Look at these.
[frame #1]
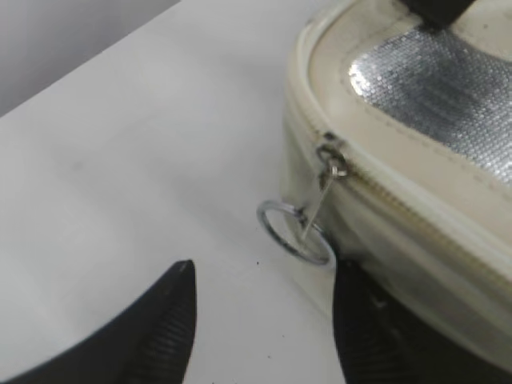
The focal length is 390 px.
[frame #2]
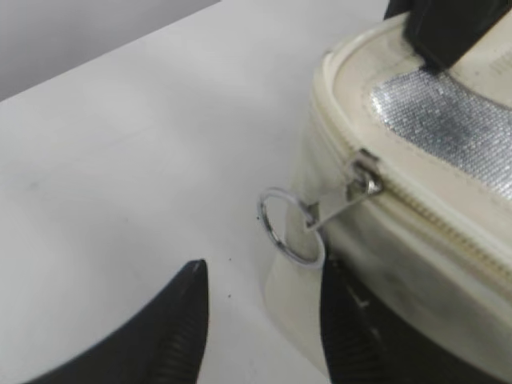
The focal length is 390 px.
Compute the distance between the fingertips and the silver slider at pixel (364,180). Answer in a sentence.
The straight-line distance between the gripper tips and the silver slider at pixel (364,180) is 48 mm.
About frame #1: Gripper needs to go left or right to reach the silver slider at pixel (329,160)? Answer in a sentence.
With respect to the fingers, the silver slider at pixel (329,160) is located on the right.
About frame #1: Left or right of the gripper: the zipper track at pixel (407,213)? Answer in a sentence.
Compared with the jaws, the zipper track at pixel (407,213) is off to the right.
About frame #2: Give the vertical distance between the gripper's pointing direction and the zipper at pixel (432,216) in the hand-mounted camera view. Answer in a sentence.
The up/down offset of the zipper at pixel (432,216) from the tool axis, in the end effector's frame, is 36 mm up.
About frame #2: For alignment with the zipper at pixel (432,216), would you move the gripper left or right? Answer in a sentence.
The zipper at pixel (432,216) is positioned to the gripper's right.
